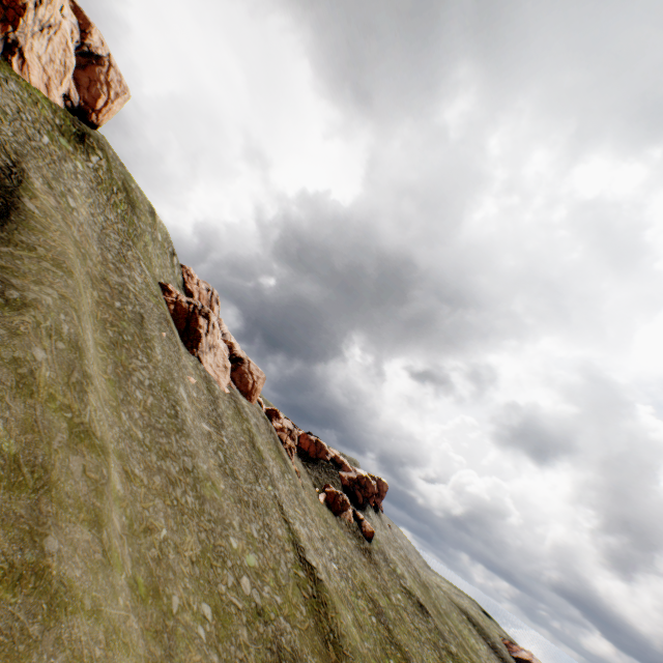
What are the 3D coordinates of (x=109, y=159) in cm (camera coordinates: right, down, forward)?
(-3109, -2413, 4638)

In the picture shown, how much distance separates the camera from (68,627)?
34.8ft

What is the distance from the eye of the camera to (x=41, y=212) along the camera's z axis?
79.8ft

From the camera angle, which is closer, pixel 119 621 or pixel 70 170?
pixel 119 621

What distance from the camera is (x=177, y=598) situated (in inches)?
763

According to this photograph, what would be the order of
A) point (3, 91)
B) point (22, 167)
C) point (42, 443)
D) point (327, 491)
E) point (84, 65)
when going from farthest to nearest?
point (327, 491) > point (84, 65) > point (3, 91) > point (22, 167) > point (42, 443)

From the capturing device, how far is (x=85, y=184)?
126ft

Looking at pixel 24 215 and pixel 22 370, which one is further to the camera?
pixel 24 215

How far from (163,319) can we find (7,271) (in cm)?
2442

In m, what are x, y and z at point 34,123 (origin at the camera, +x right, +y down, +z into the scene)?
(-30.05, -21.03, 33.56)

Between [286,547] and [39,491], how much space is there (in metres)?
29.9

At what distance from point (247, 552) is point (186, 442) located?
1101 centimetres

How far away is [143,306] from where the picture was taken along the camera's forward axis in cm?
3703

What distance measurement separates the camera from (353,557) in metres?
54.7

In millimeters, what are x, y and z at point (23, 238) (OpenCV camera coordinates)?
(-18202, -5476, 19578)

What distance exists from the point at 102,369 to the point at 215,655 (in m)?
19.7

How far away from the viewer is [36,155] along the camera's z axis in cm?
3069

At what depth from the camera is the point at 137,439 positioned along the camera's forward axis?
23828 millimetres

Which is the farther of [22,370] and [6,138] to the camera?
[6,138]

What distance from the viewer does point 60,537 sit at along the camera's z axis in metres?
12.0

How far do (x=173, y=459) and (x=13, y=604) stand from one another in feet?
58.4

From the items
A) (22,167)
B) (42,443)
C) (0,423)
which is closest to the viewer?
(0,423)

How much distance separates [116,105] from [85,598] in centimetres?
5983
